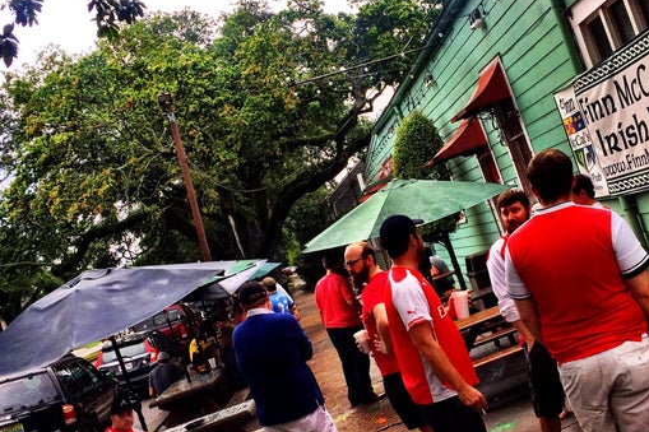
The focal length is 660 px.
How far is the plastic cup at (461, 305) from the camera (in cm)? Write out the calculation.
Edge pixels: (458, 290), (466, 318)
Real size ~ 27.9 cm
Size in the image = sqrt((466 - 458)**2 + (318 - 290)**2) = 29 px
Distance = focal length * real size / size in the image = 660 * 27.9 / 29 = 635.0 cm
